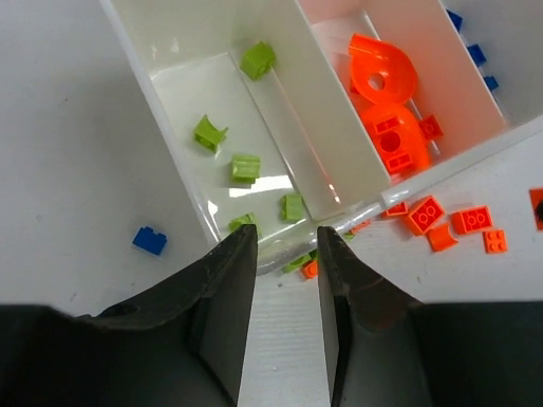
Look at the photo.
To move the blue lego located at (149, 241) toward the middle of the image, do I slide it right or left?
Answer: right
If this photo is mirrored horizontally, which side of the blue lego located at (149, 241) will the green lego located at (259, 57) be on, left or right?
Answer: left
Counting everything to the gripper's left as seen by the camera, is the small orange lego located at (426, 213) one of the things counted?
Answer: no
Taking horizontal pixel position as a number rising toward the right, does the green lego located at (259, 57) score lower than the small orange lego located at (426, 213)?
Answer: yes
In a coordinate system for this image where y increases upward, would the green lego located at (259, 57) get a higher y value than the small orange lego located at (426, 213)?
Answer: yes
